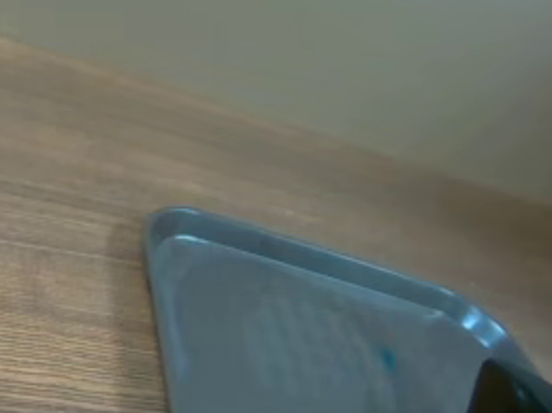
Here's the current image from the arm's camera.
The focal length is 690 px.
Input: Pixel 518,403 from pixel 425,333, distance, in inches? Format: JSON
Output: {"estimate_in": 17.4}
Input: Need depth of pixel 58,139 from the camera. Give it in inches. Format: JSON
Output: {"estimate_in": 18.9}
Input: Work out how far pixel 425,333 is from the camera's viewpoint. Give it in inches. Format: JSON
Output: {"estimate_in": 20.7}
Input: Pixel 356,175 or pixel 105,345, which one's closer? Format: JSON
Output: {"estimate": "pixel 105,345"}
